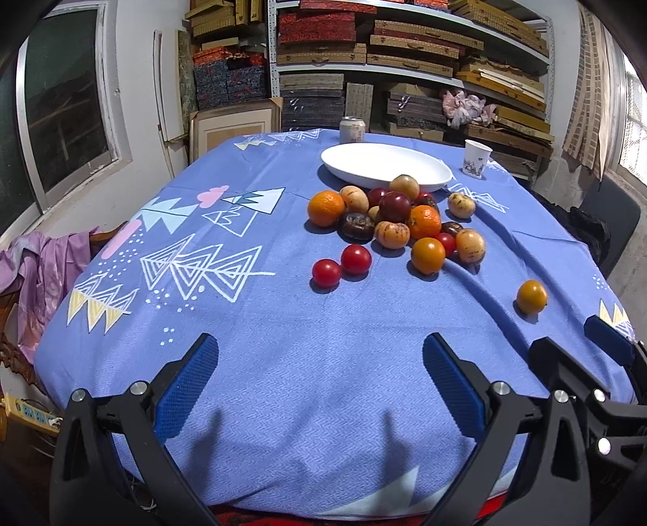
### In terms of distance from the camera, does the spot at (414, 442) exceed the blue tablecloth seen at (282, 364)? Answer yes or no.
No

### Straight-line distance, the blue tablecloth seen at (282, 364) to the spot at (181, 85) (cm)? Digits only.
185.6

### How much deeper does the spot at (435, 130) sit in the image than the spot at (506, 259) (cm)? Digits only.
99.8

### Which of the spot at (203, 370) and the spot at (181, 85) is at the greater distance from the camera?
spot at (181, 85)

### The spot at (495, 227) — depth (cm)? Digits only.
30.7

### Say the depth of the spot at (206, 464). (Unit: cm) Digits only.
11.0

